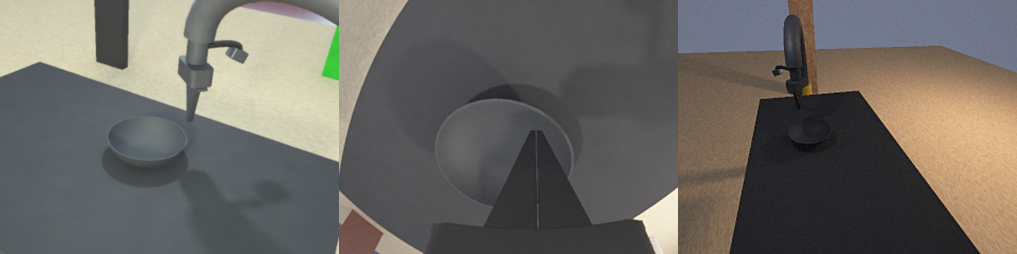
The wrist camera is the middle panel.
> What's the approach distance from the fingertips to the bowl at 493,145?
10.4 centimeters
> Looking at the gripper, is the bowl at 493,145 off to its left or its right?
left
